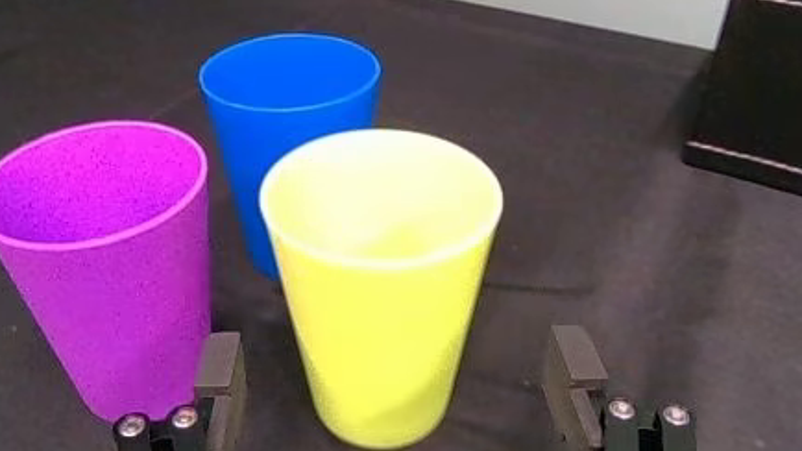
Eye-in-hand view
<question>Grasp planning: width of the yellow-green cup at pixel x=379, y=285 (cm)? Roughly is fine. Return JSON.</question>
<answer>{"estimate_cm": 5}</answer>
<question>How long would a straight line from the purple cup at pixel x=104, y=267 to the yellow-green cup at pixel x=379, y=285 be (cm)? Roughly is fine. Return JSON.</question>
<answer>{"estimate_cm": 7}</answer>
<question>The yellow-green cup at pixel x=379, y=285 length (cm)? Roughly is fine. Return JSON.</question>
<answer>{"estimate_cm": 9}</answer>
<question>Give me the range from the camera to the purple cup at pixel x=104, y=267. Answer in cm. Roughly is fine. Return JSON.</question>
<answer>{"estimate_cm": 18}</answer>
